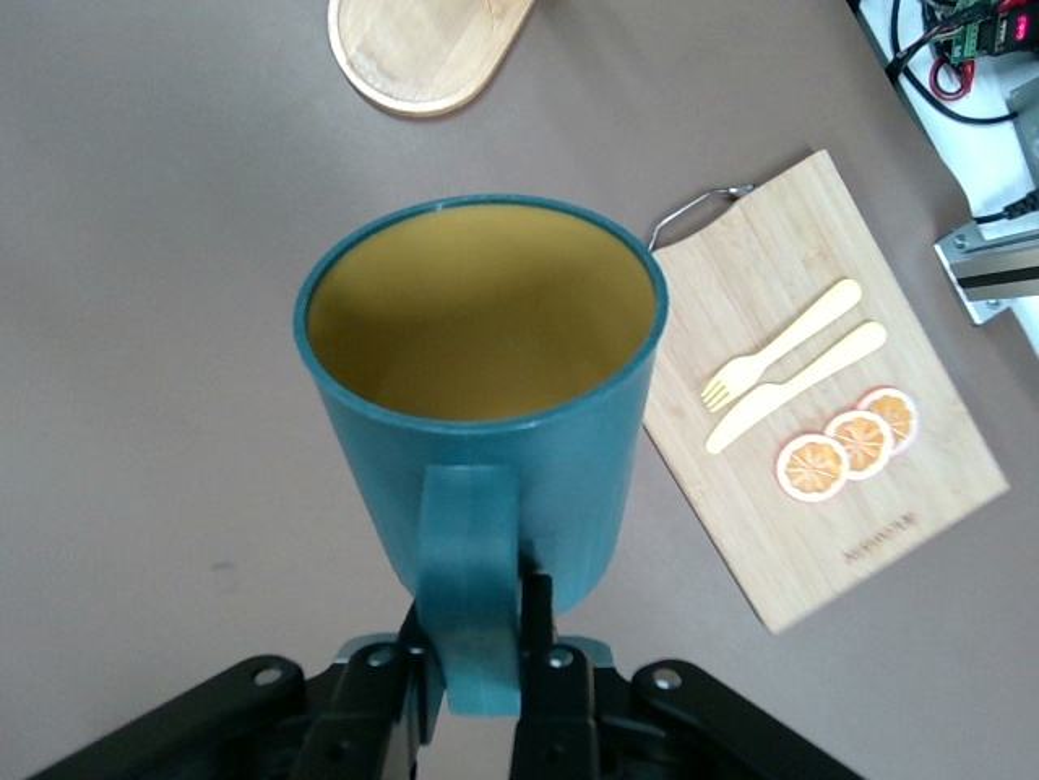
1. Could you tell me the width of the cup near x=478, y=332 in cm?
6.7 centimeters
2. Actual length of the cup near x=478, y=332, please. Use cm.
10.6 centimeters
